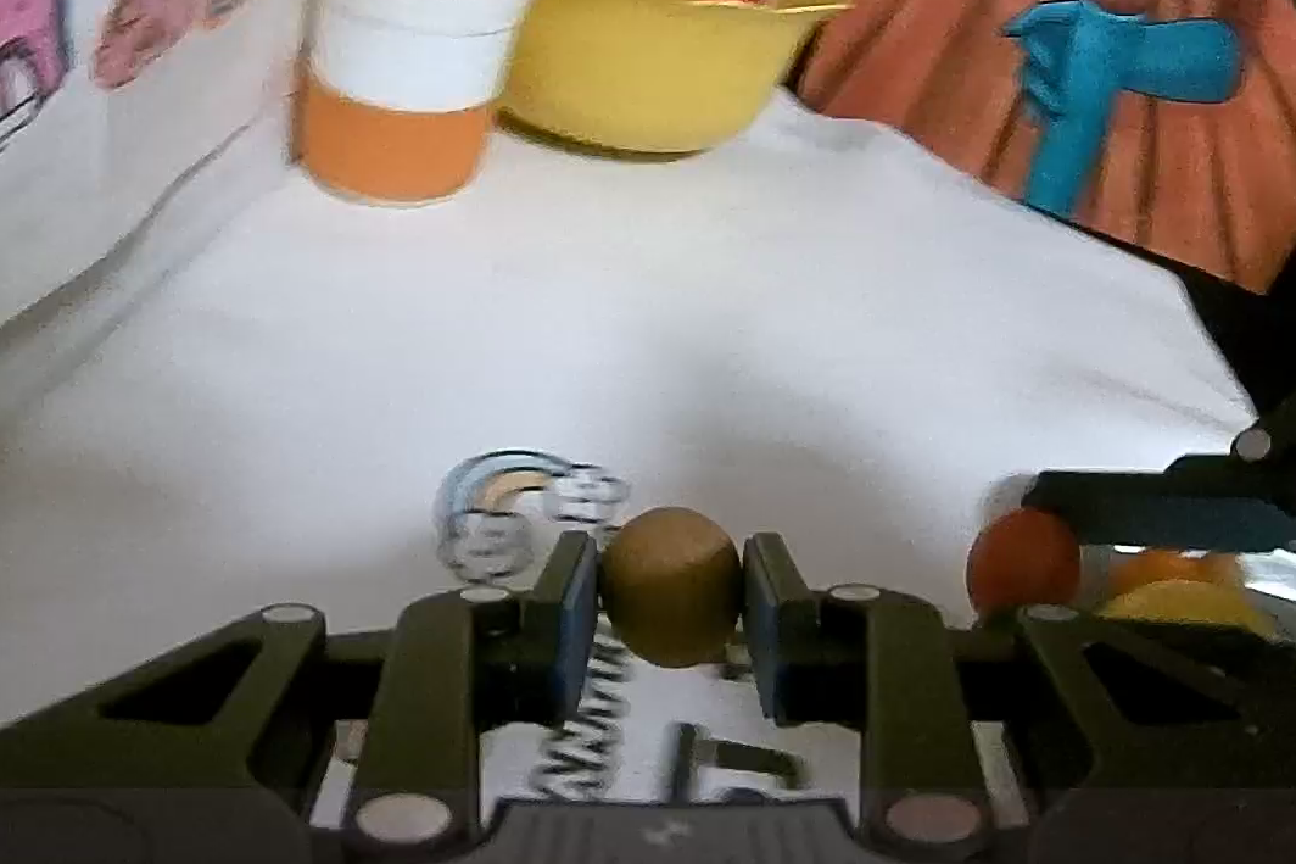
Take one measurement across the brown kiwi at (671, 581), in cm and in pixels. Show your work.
Physical size ≈ 2.9 cm
Edges: (671, 507), (671, 668)
Size in pixels = 668 - 507 = 161 px
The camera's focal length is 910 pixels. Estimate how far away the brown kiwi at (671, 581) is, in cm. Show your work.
Distance = focal length * physical size / size in pixels = 910 * 2.9 / 161 = 16.4 cm
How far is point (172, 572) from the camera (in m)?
0.181
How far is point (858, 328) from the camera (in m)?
0.366
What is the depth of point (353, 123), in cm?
31.3
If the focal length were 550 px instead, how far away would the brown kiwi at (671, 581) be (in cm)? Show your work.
Distance = focal length * physical size / size in pixels = 550 * 2.9 / 161 = 9.9 cm
